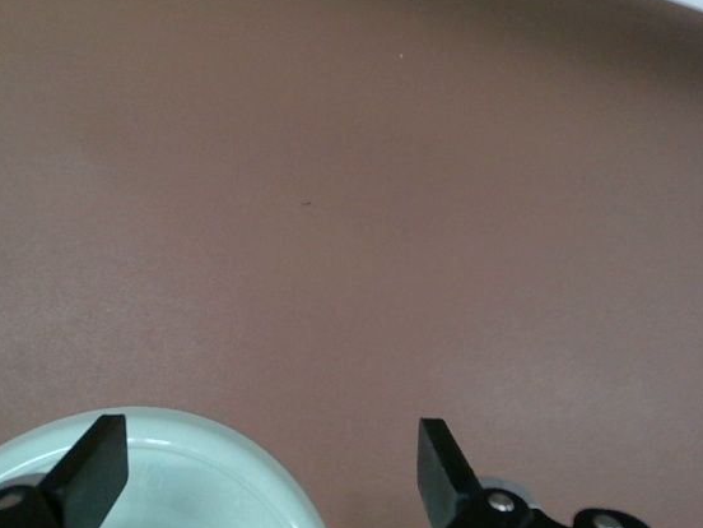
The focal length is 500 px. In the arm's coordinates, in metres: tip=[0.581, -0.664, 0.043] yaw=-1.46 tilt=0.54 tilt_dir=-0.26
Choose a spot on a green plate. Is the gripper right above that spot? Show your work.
Green plate: pixel (186, 491)
Going straight down, the gripper lands at: (254, 435)
Error right in the image ≈ -0.027 m
Error up in the image ≈ -0.021 m
Image right, in the arm's axes = (cos(yaw), sin(yaw)) = (cos(-1.46), sin(-1.46)) = (0.111, -0.994)
Image up, in the arm's axes = (-sin(yaw), cos(yaw)) = (0.994, 0.111)
Move = error right × image right + error up × image up = -0.027 × (0.111, -0.994) + (-0.021) × (0.994, 0.111) = (-0.024, 0.025) m
New position = tip + move = (0.581, -0.664) + (-0.024, 0.025) = (0.557, -0.639) m
Length of the move = √((-0.024)² + 0.025²) = 0.035 m
Lined up (within 0.02 m)? 0.035 ≥ 0.02, so no
